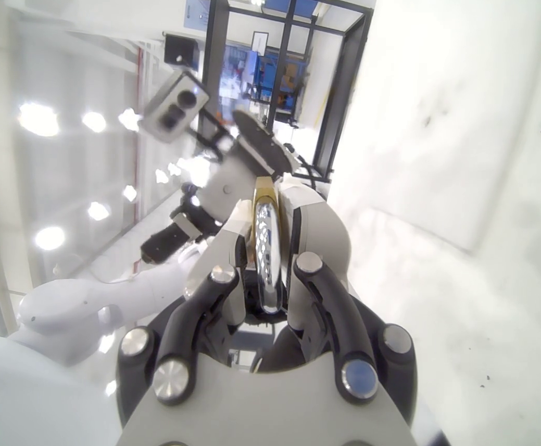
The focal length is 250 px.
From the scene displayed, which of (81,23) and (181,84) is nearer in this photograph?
(181,84)

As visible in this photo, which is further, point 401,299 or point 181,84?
point 401,299

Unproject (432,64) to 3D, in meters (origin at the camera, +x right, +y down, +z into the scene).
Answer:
(0.189, -0.183, 0.267)

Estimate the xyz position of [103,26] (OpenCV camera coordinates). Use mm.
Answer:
(-2514, -2943, 3456)

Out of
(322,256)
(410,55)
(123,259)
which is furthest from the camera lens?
(123,259)

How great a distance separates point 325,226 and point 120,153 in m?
5.863

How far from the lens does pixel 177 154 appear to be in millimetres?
5841

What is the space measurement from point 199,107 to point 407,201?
0.254 meters

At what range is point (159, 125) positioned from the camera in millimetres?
235

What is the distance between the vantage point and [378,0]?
428 mm

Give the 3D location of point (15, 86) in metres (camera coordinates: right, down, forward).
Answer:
(-3.429, -1.818, 3.069)

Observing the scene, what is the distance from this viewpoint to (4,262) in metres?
3.657

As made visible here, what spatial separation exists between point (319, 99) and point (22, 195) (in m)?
4.529

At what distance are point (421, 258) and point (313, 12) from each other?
4482 mm

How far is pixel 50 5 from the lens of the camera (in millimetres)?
3055

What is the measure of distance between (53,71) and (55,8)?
0.864 metres

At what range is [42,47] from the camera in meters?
3.193

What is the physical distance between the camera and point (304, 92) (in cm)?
415.6

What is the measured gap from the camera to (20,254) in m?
3.630

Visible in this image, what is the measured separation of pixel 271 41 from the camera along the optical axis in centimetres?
366.5

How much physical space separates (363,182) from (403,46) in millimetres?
206

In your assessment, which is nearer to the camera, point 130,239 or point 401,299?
point 401,299

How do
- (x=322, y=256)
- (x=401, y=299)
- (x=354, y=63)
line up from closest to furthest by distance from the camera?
(x=322, y=256) < (x=401, y=299) < (x=354, y=63)
